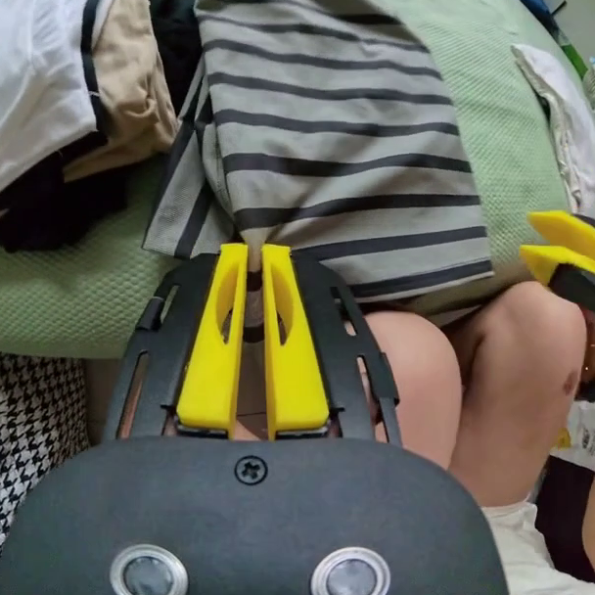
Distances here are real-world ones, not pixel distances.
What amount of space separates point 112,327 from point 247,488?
225 millimetres

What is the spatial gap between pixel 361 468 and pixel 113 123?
0.701ft

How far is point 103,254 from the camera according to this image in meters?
0.19

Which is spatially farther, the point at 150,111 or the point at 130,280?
the point at 130,280

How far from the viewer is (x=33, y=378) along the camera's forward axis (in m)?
0.34

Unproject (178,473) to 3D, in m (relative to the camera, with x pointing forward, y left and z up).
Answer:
(0.047, 0.023, -0.037)

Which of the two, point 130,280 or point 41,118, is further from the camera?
point 130,280

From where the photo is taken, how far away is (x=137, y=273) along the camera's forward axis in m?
0.20

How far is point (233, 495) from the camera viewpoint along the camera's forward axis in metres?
0.05

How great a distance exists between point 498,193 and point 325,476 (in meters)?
0.36

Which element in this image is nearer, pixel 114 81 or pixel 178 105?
pixel 114 81

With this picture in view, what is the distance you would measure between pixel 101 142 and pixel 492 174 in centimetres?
40.1

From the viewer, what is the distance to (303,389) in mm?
74

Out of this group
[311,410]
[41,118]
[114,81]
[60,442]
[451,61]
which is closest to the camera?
[311,410]

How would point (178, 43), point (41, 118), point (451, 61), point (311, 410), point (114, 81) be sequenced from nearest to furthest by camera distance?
point (311, 410) → point (41, 118) → point (114, 81) → point (178, 43) → point (451, 61)

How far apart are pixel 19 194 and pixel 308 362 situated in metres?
0.23

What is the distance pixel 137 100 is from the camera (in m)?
0.13

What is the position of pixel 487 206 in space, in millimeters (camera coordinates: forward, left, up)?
(270, -225, 95)

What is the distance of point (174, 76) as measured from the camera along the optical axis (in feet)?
0.54

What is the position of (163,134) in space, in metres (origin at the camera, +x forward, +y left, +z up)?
(0.163, 0.097, 0.120)

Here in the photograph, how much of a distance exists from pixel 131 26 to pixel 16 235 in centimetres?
19.8

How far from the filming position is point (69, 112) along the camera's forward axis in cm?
10.3

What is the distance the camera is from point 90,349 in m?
0.23
